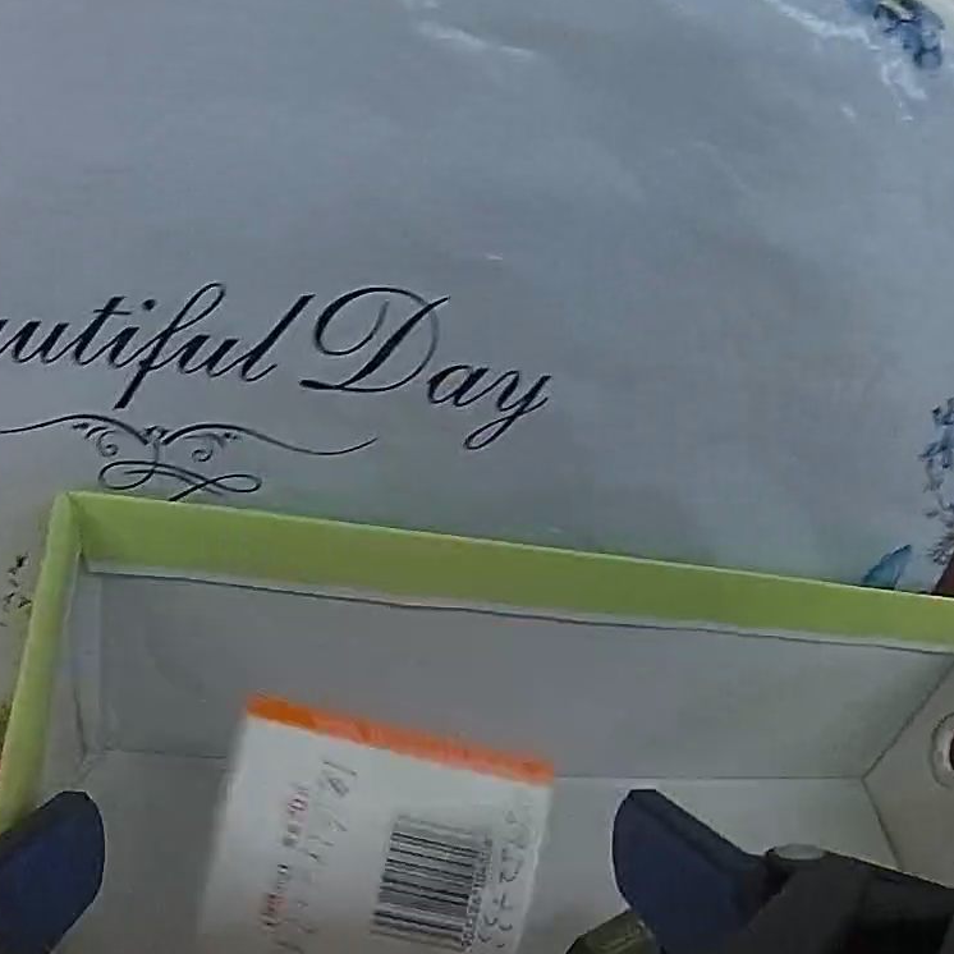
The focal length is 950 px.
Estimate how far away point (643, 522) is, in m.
0.24
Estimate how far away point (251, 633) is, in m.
0.23
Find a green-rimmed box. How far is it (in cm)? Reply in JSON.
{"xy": [877, 724], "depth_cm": 28.0}
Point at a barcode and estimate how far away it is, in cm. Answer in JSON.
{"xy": [436, 868], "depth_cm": 13.6}
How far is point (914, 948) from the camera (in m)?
0.08
